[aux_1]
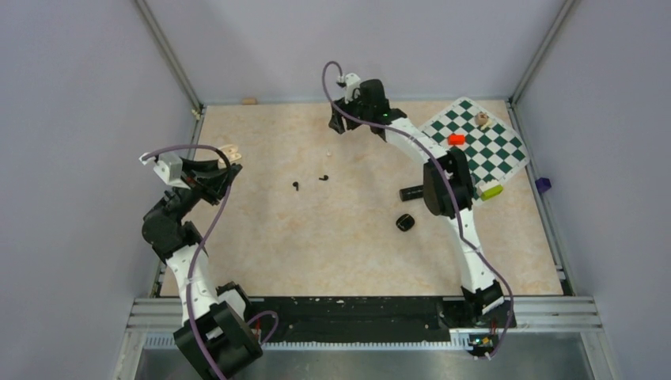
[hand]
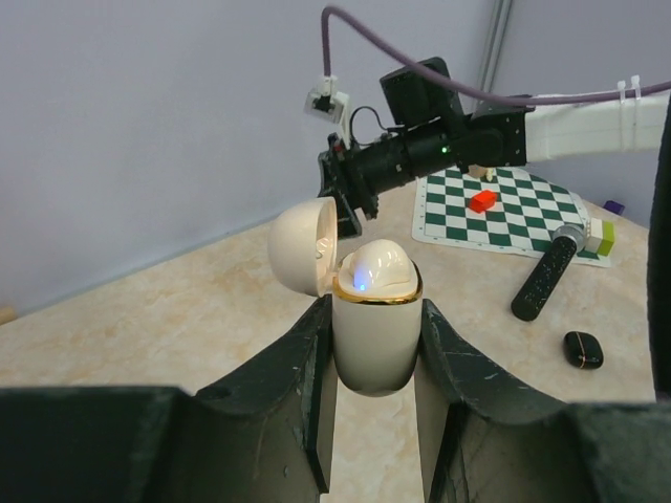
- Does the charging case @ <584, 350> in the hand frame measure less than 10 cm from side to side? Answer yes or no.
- yes
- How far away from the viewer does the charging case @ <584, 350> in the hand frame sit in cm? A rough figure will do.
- around 56 cm
